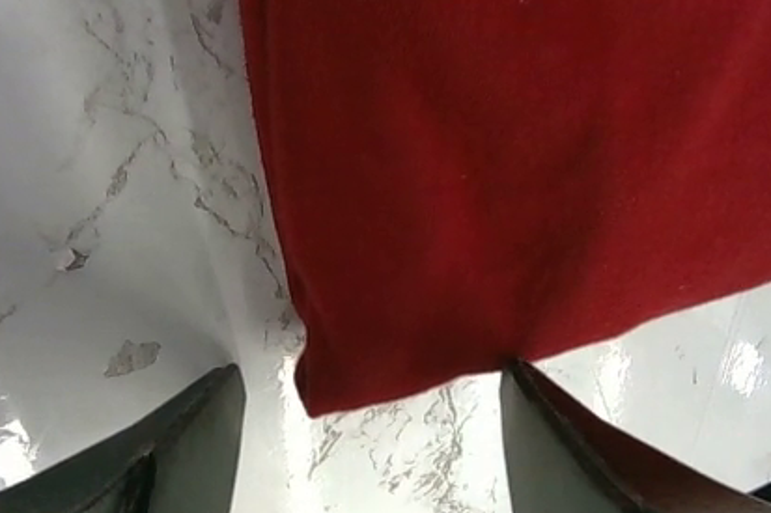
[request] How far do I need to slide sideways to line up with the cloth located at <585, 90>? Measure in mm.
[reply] Roughly 36 mm to the right for the cloth.
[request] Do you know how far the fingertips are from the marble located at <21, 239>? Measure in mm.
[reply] approx 69 mm
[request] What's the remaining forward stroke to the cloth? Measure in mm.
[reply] Estimated 20 mm.
